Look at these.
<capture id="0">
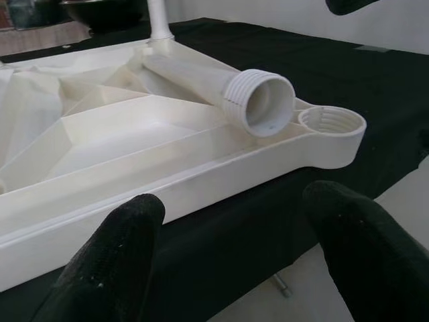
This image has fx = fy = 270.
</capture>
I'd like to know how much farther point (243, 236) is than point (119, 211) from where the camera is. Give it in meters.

0.121

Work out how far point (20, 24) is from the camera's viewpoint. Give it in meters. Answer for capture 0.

1.055

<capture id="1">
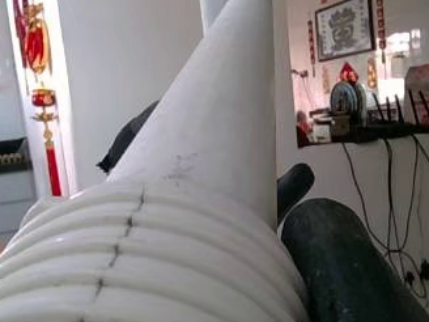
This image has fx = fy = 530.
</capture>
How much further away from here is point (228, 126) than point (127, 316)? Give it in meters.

0.033

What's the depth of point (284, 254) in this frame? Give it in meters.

0.072

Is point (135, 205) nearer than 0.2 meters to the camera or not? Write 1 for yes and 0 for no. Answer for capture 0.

1

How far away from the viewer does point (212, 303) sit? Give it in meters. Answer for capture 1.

0.066

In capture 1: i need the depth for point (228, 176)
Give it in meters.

0.086

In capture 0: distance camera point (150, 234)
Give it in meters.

0.083

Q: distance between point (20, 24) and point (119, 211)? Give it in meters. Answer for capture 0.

1.349

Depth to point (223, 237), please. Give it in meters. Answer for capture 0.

0.191

